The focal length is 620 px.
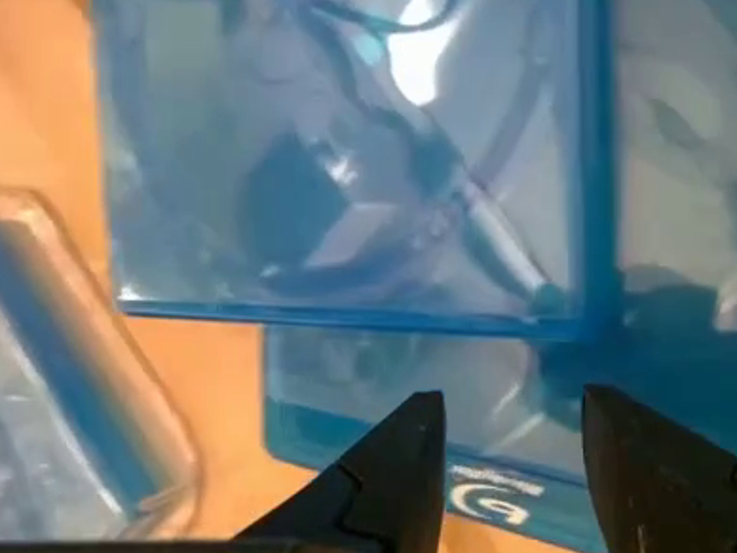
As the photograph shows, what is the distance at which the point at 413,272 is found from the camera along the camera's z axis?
0.462ft

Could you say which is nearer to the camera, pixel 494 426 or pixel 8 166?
pixel 494 426

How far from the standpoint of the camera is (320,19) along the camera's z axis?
15.3cm

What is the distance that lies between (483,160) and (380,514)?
8.7 centimetres

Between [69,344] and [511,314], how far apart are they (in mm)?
181

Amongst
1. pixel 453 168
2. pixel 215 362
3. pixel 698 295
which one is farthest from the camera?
pixel 215 362

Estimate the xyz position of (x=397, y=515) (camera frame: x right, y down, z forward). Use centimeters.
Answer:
(0.3, 2.5, 6.3)

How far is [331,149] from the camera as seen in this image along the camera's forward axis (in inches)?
6.05

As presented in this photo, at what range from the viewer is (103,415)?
0.756 ft

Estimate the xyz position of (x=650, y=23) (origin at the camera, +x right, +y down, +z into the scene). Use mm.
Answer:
(56, -51, 118)

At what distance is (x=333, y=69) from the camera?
152 millimetres

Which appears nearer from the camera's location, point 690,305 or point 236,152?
point 690,305

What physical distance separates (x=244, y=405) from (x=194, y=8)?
115 millimetres

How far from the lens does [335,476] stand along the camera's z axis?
0.073 metres

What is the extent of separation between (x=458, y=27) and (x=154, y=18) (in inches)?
3.77

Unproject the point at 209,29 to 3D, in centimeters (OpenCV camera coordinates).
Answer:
(-4.2, -6.6, 17.3)

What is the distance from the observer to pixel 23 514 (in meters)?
0.246

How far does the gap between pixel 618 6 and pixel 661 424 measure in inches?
3.37

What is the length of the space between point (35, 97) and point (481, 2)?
0.606 ft

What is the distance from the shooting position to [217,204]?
176 mm

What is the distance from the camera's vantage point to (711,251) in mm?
113

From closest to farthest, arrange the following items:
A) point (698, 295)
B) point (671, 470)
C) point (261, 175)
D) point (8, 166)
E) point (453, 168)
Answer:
point (671, 470), point (698, 295), point (453, 168), point (261, 175), point (8, 166)

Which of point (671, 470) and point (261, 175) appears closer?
point (671, 470)
